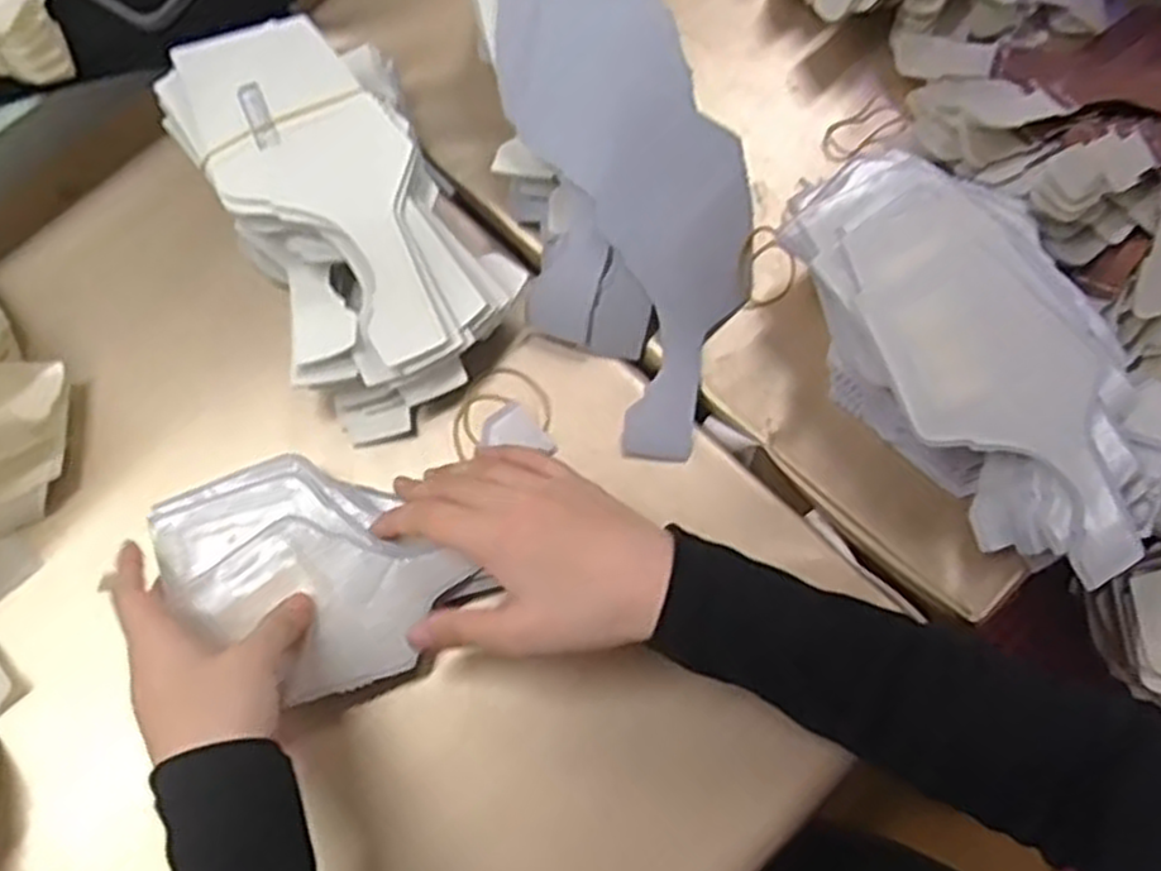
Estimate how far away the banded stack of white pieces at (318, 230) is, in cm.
49.6
